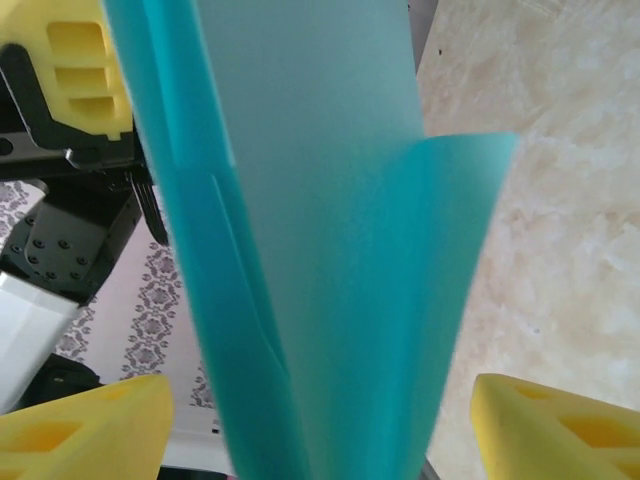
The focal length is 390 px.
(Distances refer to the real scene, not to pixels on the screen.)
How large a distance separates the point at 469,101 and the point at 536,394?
0.497 metres

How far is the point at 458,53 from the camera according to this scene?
564mm

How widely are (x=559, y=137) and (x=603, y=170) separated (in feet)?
0.206

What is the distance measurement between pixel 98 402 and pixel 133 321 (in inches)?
28.76

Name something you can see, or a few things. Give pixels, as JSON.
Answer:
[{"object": "paper", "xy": [330, 230]}]

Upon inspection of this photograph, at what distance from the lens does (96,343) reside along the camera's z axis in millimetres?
727

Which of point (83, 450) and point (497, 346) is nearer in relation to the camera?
point (83, 450)

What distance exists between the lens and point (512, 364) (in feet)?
1.073

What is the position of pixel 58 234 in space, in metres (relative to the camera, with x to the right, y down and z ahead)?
(-0.146, -0.005, 0.217)

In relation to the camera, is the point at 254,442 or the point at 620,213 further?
the point at 620,213

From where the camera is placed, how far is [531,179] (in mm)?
361

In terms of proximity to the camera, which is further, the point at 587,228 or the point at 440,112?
the point at 440,112

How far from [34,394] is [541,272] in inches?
18.23

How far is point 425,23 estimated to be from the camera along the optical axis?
0.695m

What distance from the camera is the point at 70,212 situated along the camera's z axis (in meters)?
0.212

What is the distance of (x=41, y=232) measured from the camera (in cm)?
21.6

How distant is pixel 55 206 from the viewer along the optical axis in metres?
0.209

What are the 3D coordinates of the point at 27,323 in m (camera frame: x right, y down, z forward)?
(-0.202, 0.055, 0.268)
